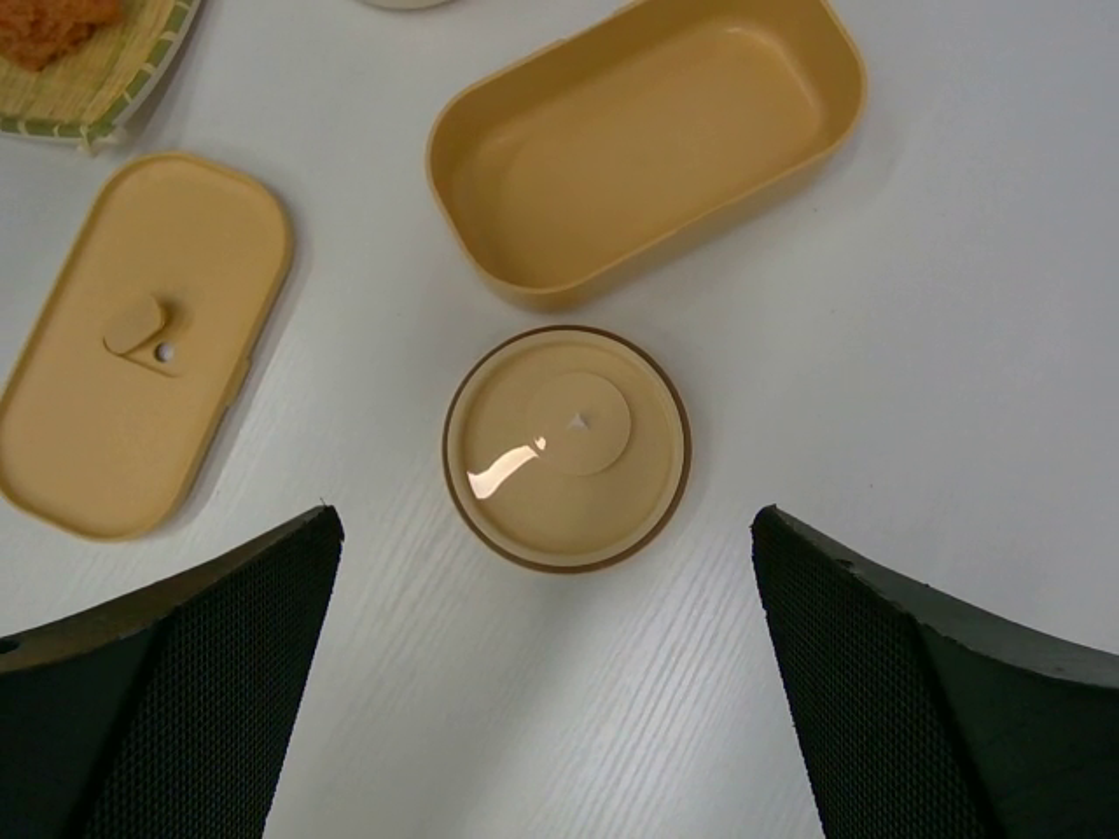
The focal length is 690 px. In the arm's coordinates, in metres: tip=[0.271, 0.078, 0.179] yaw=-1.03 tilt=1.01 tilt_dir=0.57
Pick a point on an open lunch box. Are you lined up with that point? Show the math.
Open lunch box: pixel (647, 140)
Spot straight below the gripper: (561, 520)
Offset right in the picture: about 0.041 m
Offset up in the picture: about 0.182 m
Picture right, in the arm's axes = (cos(yaw), sin(yaw)) = (cos(-1.03), sin(-1.03)) = (0.515, -0.857)
Picture up, in the arm's axes = (-sin(yaw), cos(yaw)) = (0.857, 0.515)
Move = offset right * picture right + offset up * picture up = 0.041 * (0.515, -0.857) + 0.182 * (0.857, 0.515) = (0.177, 0.059) m
Goal = tip + move = (0.271, 0.078) + (0.177, 0.059) = (0.448, 0.137) m
Distance to move = sqrt(0.177^2 + 0.059^2) = 0.187 m
Lined up (within 0.02 m)? 0.187 >= 0.02, so no
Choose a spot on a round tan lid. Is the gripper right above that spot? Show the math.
Round tan lid: pixel (565, 448)
Spot straight below the gripper: (561, 520)
Offset right in the picture: about 0.002 m
Offset up in the picture: about 0.032 m
Picture right, in the arm's axes = (cos(yaw), sin(yaw)) = (cos(-1.03), sin(-1.03)) = (0.515, -0.857)
Picture up, in the arm's axes = (-sin(yaw), cos(yaw)) = (0.857, 0.515)
Move = offset right * picture right + offset up * picture up = 0.002 * (0.515, -0.857) + 0.032 * (0.857, 0.515) = (0.028, 0.015) m
Goal = tip + move = (0.271, 0.078) + (0.028, 0.015) = (0.299, 0.093) m
Distance to move = sqrt(0.028^2 + 0.015^2) = 0.032 m
Lined up (within 0.02 m)? 0.032 >= 0.02, so no
